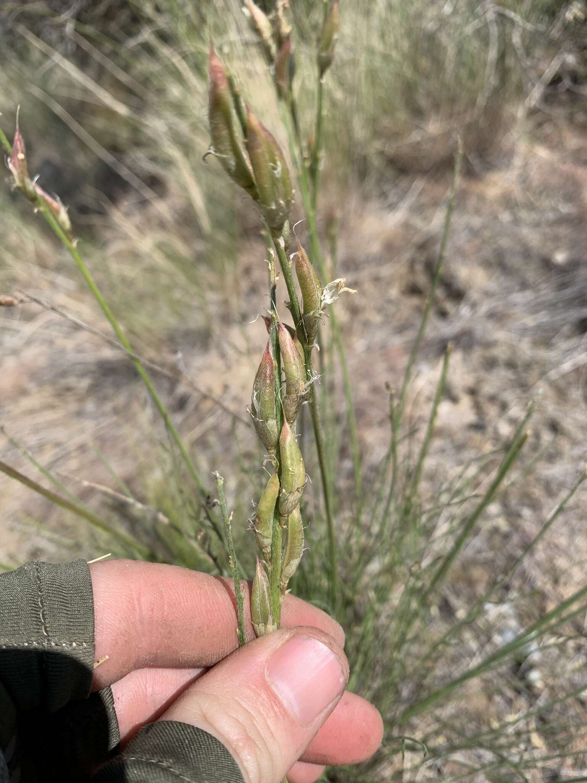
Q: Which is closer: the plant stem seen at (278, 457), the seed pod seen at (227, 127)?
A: the seed pod
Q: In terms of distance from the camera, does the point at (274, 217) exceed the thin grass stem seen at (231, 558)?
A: no
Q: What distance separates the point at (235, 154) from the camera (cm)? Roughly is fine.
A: 12 centimetres
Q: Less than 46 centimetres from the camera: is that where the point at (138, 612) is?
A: yes
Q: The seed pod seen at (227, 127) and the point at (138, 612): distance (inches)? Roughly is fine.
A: 5 inches
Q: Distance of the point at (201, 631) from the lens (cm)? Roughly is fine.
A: 20 centimetres
